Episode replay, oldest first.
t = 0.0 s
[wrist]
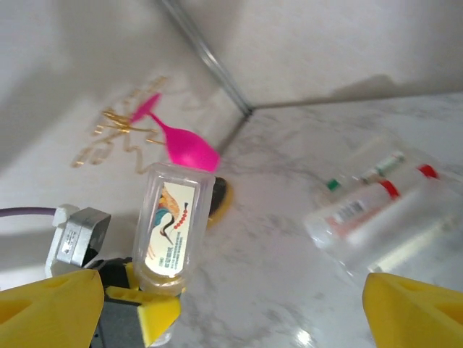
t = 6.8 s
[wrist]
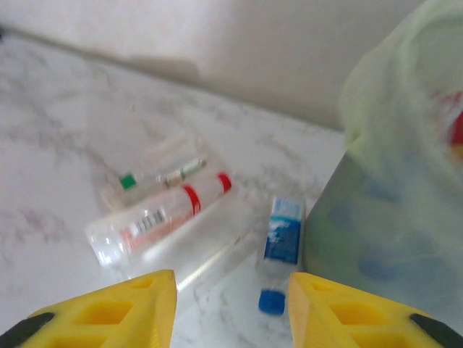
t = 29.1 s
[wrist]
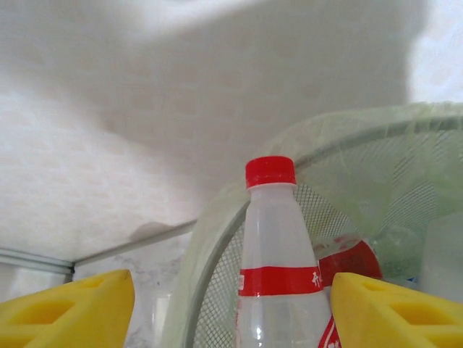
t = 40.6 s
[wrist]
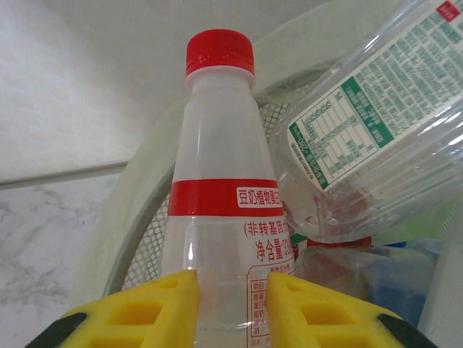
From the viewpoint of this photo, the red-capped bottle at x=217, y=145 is 4.1 in away.
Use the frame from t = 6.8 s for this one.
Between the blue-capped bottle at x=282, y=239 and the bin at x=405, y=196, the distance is 7.9 in.
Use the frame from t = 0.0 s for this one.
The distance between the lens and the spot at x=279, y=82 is 30.9 in.
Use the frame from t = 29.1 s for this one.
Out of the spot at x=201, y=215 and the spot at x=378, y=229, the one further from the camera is the spot at x=378, y=229.
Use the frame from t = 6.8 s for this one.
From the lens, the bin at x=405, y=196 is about 6.7 in away.
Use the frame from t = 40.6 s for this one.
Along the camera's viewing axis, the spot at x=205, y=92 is 4.4 in out.
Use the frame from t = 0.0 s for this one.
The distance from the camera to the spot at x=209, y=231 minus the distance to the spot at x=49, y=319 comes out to 23.8 in.
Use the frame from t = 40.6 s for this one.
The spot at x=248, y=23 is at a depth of 10.8 in.
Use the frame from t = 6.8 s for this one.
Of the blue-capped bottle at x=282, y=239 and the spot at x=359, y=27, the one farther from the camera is the spot at x=359, y=27.
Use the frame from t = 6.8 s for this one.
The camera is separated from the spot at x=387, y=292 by 9.6 in.
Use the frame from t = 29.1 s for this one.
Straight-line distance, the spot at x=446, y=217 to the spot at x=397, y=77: 7.1 in.
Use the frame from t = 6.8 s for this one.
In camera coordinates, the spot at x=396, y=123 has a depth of 6.5 in.
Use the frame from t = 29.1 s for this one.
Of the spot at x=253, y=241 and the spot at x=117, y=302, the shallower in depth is the spot at x=117, y=302.
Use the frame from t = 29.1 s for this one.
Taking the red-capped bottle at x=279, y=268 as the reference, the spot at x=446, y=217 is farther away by 2.6 in.
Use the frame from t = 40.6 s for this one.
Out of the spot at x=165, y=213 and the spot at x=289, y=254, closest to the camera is the spot at x=289, y=254.
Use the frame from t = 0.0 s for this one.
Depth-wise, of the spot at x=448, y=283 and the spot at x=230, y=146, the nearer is the spot at x=448, y=283.
